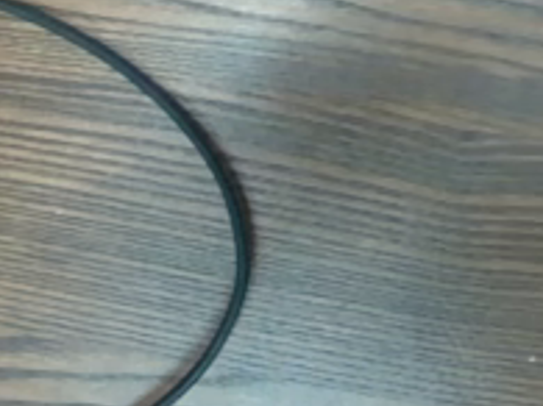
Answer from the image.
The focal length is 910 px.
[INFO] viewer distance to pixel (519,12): 26.3 centimeters
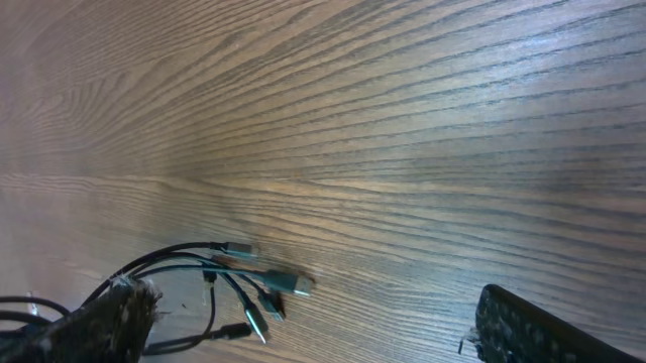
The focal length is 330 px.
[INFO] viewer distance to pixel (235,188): 29.8 centimeters
